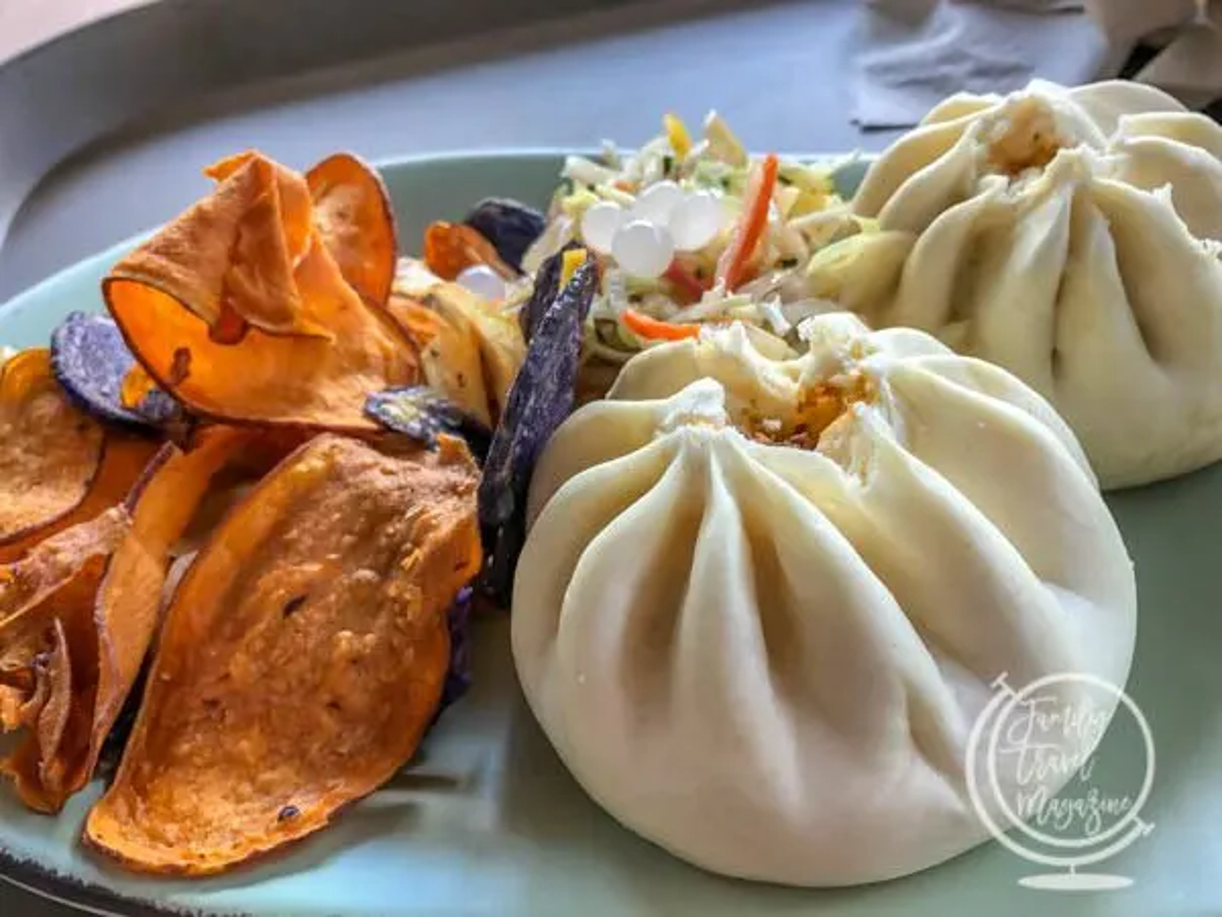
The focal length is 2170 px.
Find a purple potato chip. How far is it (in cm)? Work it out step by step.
Location: (532, 426)
Opposite edges: (483, 589), (589, 259)
Apparent size = √((589 − 483)² + (589 − 259)²) = 347 px
True size ≈ 5.5 cm
Distance = focal length × true size / apparent size = 2170 × 5.5 / 347 = 34.4 cm
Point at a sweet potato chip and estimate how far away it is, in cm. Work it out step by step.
Location: (294, 659)
Opposite edges: (151, 871), (445, 443)
Apparent size = √((445 − 151)² + (871 − 443)²) = 519 px
True size ≈ 8.1 cm
Distance = focal length × true size / apparent size = 2170 × 8.1 / 519 = 33.9 cm
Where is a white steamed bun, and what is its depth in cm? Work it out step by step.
Location: (807, 596)
Opposite edges: (532, 706), (1094, 479)
Apparent size = √((1094 − 532)² + (706 − 479)²) = 606 px
True size ≈ 8.8 cm
Distance = focal length × true size / apparent size = 2170 × 8.8 / 606 = 31.5 cm
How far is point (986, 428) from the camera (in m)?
0.33
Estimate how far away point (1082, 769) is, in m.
0.32
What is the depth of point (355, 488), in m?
0.35
